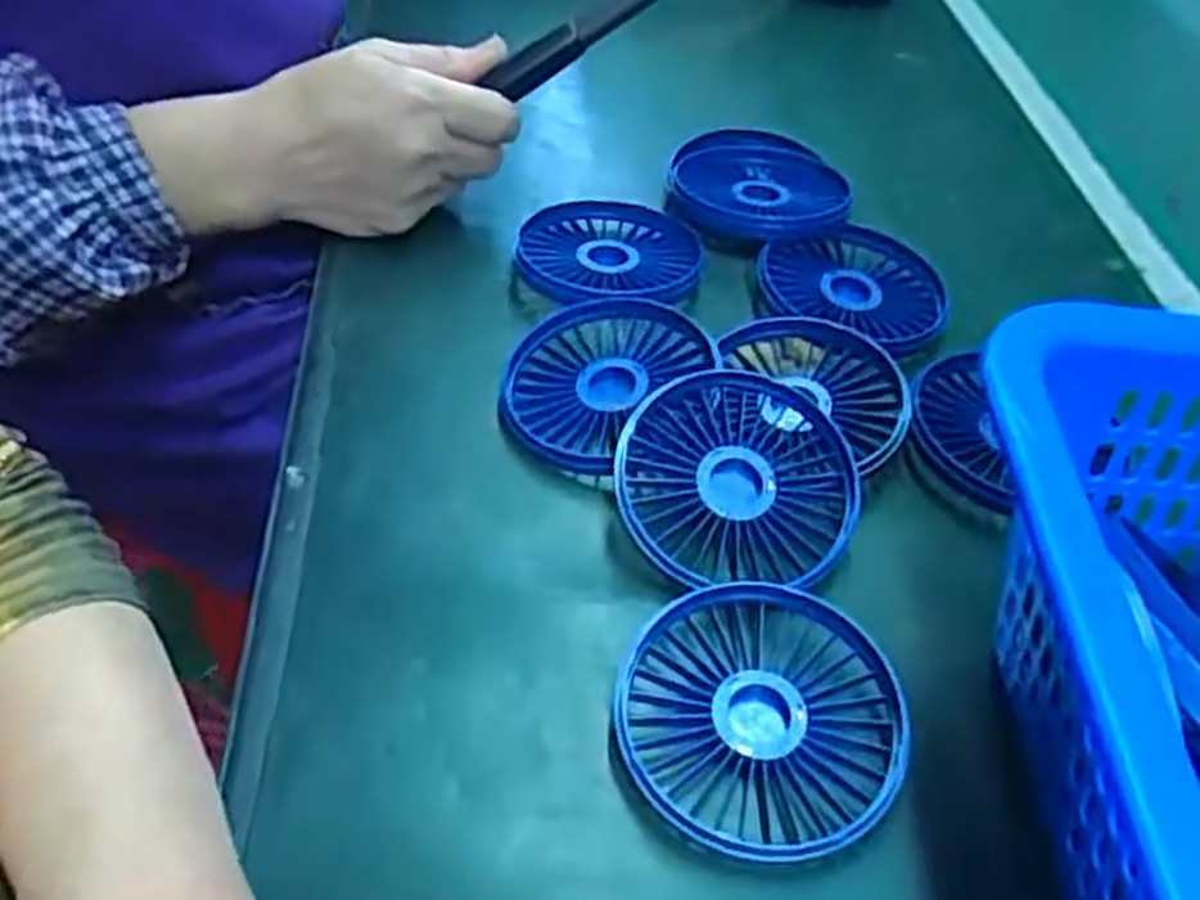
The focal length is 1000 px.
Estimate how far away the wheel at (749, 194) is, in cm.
52.1
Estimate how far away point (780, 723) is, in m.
0.31
